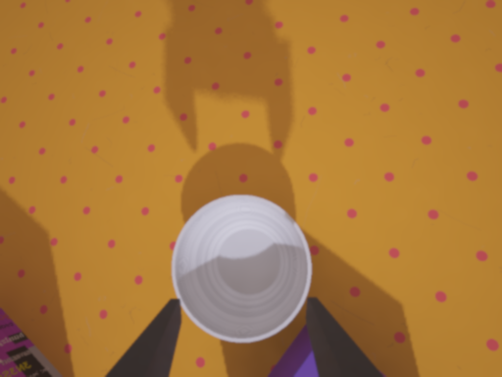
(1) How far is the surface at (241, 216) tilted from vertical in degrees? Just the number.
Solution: 37
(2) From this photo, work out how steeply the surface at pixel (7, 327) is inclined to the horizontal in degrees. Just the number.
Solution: 90
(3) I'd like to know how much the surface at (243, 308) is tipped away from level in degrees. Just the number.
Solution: 51
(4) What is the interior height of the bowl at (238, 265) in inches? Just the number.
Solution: 1.5
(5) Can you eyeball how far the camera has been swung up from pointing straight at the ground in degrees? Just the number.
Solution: 14
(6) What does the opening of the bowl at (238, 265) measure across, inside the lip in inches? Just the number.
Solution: 3.5
